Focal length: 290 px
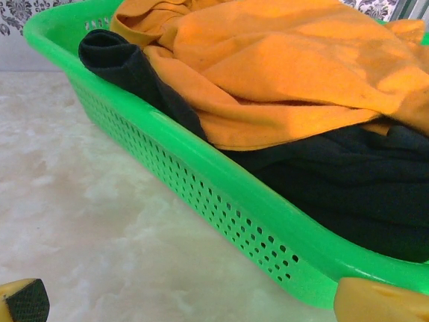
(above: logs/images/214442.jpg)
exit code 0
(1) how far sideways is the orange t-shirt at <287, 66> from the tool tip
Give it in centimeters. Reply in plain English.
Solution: For the fingers to line up with the orange t-shirt at <287, 66>, the hand should shift 5.9 cm to the right.
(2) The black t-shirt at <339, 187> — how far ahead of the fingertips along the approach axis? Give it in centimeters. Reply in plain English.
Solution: Counting only the direction the gripper points, the black t-shirt at <339, 187> is ahead of the jaw tips by 6.6 cm.
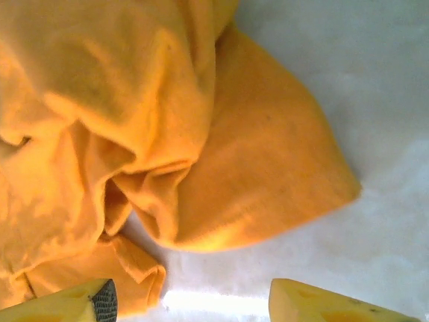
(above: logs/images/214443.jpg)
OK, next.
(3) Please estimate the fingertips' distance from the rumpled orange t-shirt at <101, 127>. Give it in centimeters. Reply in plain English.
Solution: Measured from the fingertips, the rumpled orange t-shirt at <101, 127> is 6.9 cm away.
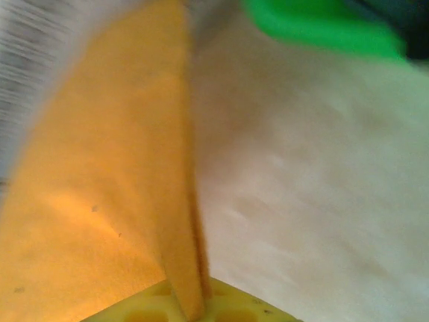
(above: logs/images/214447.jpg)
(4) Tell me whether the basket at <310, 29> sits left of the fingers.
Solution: No.
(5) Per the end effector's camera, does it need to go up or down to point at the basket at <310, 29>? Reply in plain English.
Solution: For pointing at the basket at <310, 29>, the required shift in the wrist image is up.
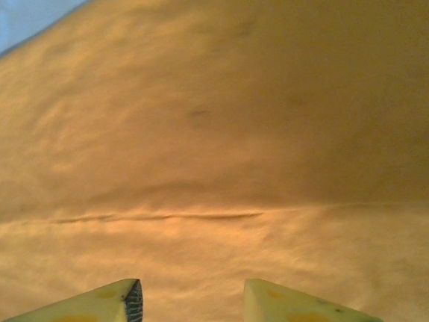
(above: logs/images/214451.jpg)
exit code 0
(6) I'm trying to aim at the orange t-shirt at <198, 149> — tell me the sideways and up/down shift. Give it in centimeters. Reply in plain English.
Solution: To line the gripper up with the orange t-shirt at <198, 149>, it should move 0.3 cm to the right and 2.6 cm up.
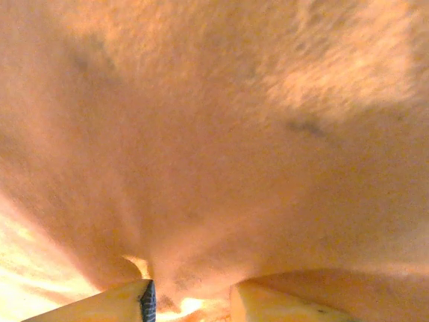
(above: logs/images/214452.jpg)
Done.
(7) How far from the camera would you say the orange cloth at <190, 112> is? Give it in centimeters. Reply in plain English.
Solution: From the viewpoint of this photo, the orange cloth at <190, 112> is 5.9 cm away.
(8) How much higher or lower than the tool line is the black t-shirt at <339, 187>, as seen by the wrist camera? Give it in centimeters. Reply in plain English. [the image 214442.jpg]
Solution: In the eye-in-hand camera, the up/down gap between the gripper's aim and the black t-shirt at <339, 187> is 0.5 cm up.
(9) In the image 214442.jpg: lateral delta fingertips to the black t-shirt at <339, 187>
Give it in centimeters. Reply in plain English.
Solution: In the left-right direction, the black t-shirt at <339, 187> is displaced from the claw by 7.7 cm to the right.
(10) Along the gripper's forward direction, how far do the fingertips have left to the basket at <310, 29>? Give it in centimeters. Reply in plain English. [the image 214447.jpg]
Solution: The along-axis distance from the fingertips to the basket at <310, 29> works out to 17.0 cm.
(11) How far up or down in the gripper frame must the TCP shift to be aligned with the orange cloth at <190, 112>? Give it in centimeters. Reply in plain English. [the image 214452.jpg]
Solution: In the gripper's frame, the orange cloth at <190, 112> sits relative to its pointing line, up or down, at 5.9 cm up.
